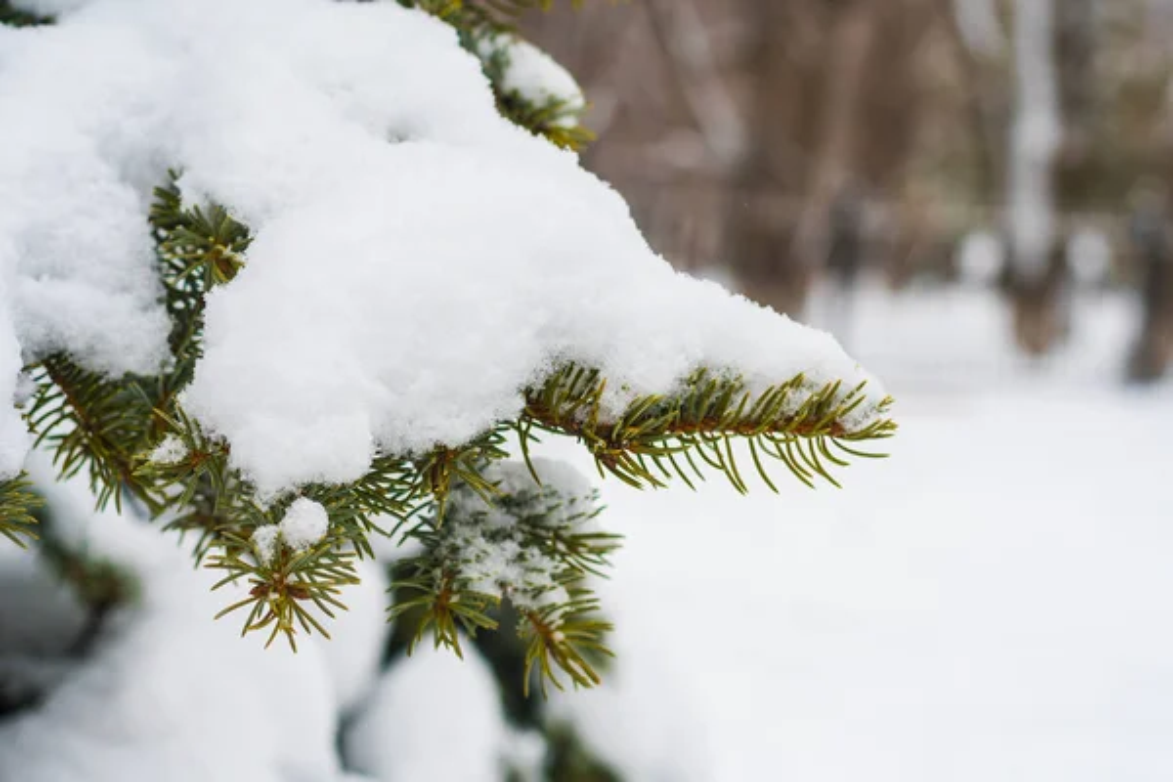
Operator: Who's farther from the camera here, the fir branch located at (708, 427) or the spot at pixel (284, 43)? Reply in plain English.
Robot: It would be the spot at pixel (284, 43).
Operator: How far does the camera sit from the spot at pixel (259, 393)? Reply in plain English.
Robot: The spot at pixel (259, 393) sits about 0.428 meters away.
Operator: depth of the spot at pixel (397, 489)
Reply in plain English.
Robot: It's roughly 0.461 meters from the lens.
